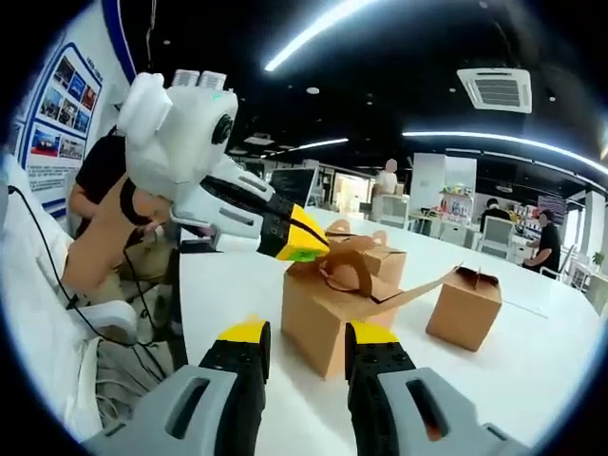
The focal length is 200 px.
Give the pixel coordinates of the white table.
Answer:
(532, 380)

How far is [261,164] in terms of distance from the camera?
5.505 meters

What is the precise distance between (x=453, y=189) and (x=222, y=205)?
4.075m

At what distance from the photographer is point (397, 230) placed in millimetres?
1082

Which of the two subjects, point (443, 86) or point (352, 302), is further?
point (443, 86)

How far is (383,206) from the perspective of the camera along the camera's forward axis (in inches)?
110.38

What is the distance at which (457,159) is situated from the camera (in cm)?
298.4

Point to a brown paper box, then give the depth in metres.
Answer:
(318, 318), 0.161 metres

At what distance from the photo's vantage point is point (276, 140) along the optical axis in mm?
5067

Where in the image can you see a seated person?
(104, 176)

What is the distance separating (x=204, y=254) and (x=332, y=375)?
1.296ft

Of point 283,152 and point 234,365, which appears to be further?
point 283,152

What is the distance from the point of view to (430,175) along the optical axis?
161.76 inches

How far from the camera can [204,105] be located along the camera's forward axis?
3.29 inches

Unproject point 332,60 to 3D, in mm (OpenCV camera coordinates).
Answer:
(315, -2184, 1888)

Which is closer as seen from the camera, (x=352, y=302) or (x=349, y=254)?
(x=352, y=302)

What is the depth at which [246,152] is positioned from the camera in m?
5.418

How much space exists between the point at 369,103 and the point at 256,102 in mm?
2142

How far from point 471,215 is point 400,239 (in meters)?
3.116

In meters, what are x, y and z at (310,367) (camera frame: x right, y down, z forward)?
(0.003, 0.143, 0.171)
